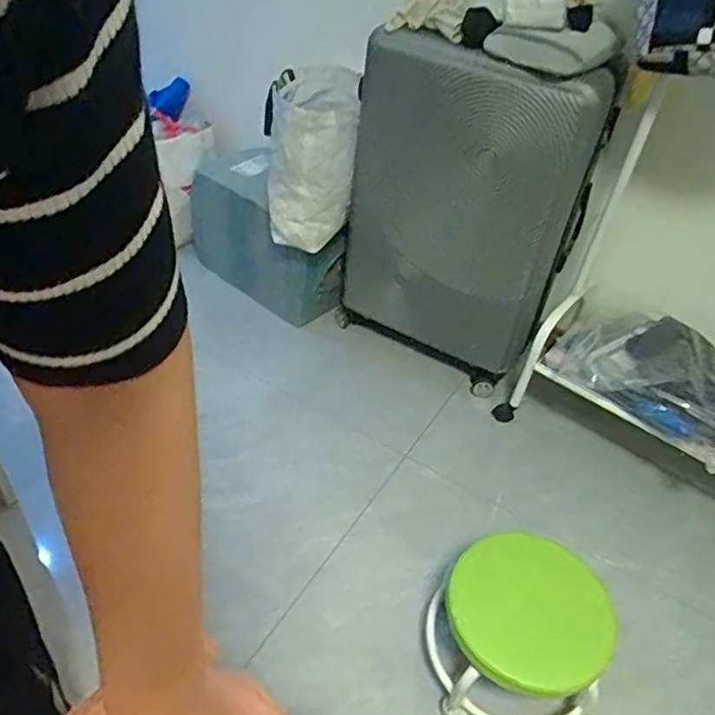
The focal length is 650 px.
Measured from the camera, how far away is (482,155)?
1.37 m

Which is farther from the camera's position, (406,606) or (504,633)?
(406,606)

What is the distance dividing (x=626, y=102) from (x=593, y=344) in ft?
1.52

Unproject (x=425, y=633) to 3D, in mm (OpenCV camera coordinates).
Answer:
(116, 468, 1098)

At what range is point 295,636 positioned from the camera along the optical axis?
1.10 m

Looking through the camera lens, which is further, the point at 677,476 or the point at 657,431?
the point at 677,476

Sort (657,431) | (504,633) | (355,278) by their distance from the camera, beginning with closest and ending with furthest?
1. (504,633)
2. (657,431)
3. (355,278)

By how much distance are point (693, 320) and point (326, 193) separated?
2.974 feet

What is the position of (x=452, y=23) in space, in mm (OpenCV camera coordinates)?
(191, -671, 1319)

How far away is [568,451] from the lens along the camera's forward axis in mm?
1459

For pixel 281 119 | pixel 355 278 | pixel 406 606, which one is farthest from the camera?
pixel 355 278

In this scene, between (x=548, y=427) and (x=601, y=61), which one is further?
(x=548, y=427)

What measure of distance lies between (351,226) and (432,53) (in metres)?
0.46

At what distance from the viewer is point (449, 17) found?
133.7cm

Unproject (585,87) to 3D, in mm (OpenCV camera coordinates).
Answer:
(397, -470, 1140)

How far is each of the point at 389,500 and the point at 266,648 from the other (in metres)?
0.42

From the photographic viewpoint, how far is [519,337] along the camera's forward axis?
1495mm

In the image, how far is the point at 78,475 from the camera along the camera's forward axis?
365mm

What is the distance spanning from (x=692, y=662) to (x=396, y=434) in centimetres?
72.0

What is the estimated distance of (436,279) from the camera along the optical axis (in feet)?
5.09

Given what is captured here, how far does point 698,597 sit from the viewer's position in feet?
4.14

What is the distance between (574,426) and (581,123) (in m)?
0.68

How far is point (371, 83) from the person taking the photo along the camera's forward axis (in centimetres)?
139.4
